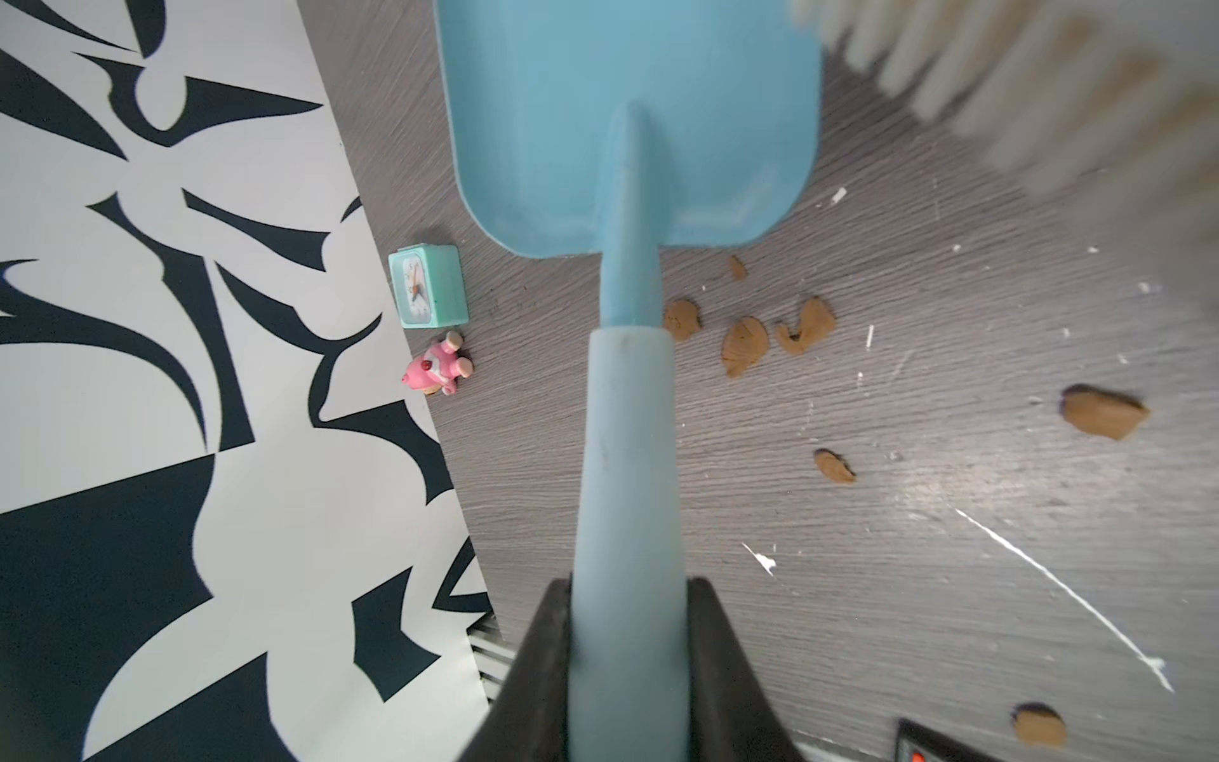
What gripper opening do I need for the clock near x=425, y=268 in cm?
5.8 cm
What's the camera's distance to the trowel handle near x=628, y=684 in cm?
6.4 cm
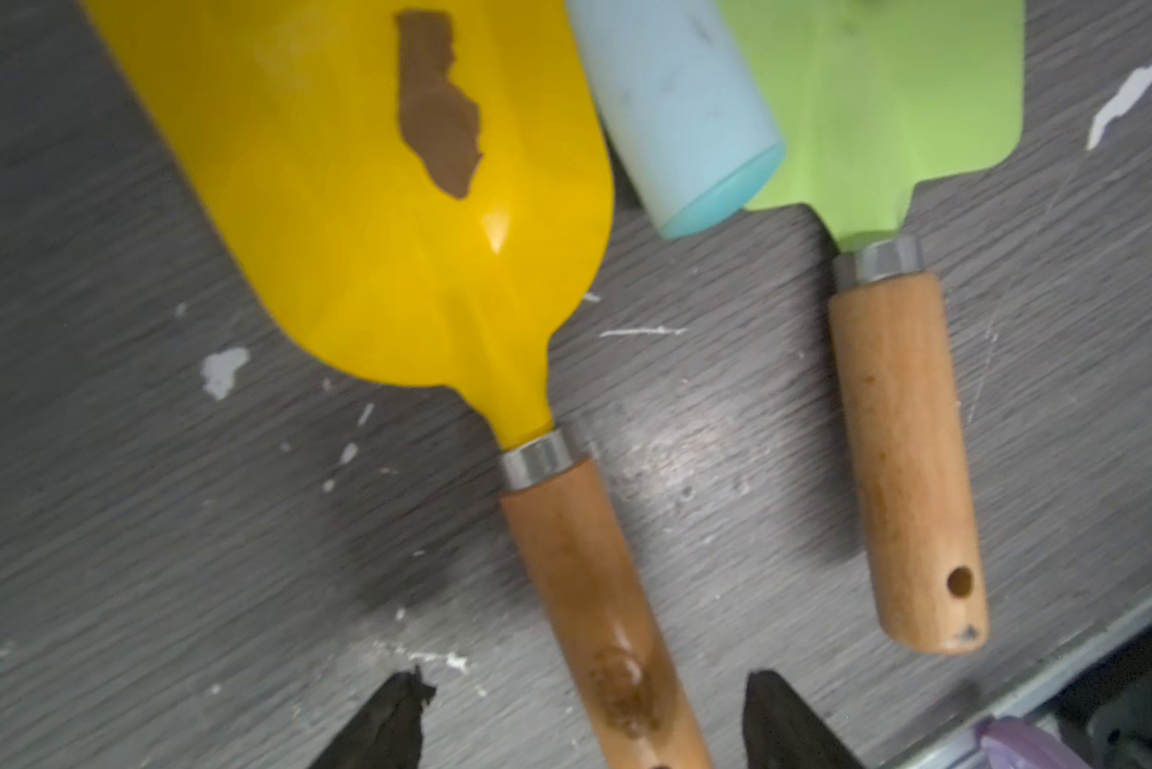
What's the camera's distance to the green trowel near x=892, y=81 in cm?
10.7 cm
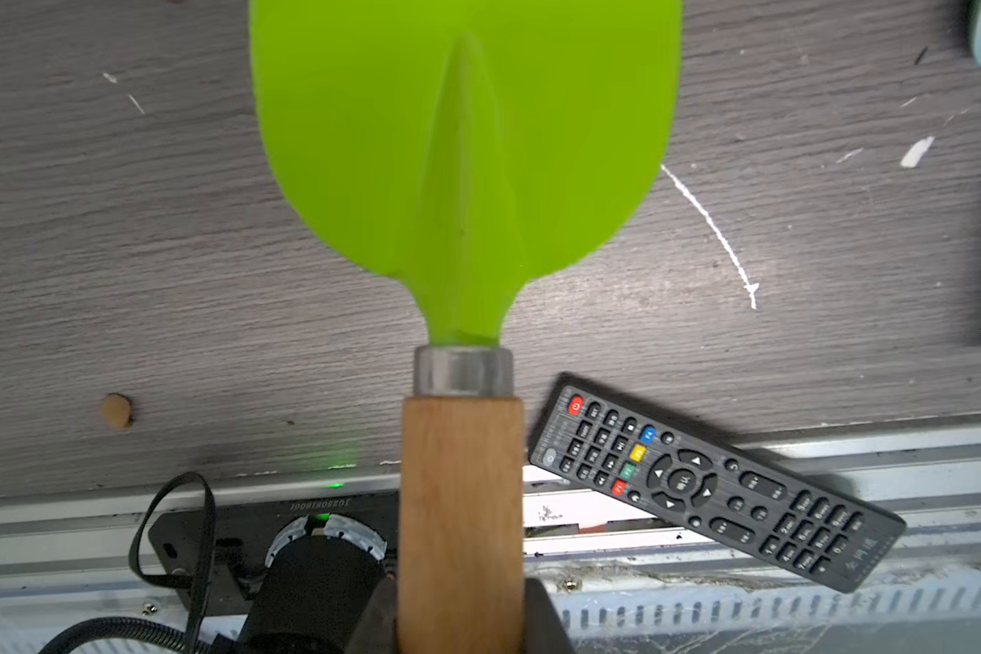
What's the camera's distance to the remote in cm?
21.6 cm
